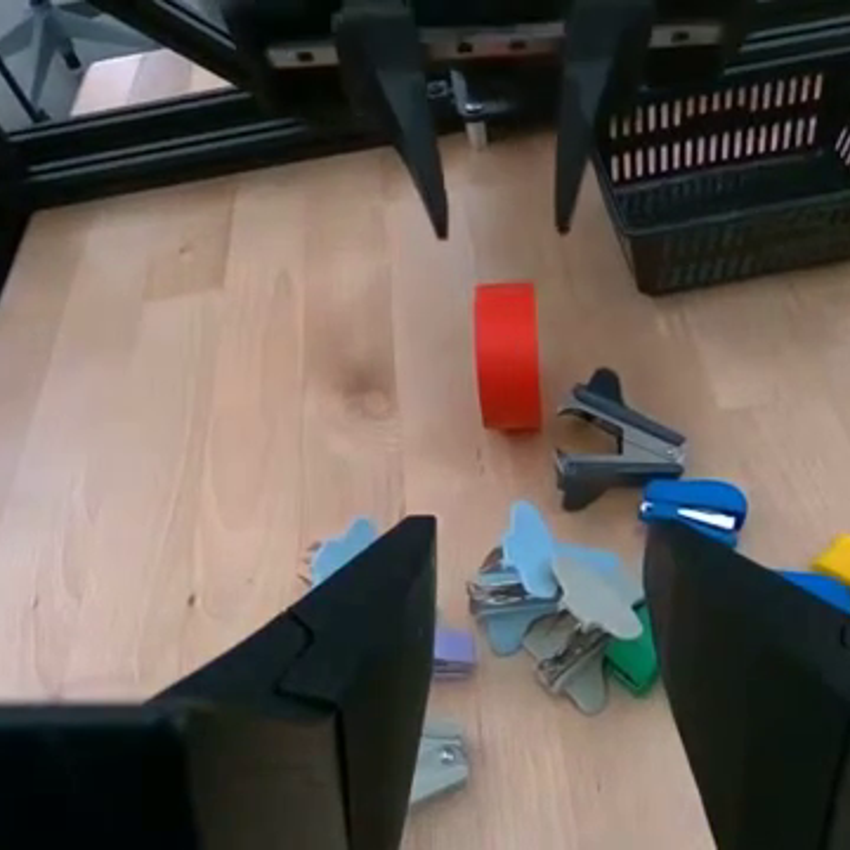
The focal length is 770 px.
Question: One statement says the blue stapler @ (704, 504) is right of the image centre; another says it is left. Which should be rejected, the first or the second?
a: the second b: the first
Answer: a

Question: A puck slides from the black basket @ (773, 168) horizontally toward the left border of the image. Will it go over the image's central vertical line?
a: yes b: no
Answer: a

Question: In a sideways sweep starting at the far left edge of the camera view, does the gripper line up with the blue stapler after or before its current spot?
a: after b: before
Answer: a

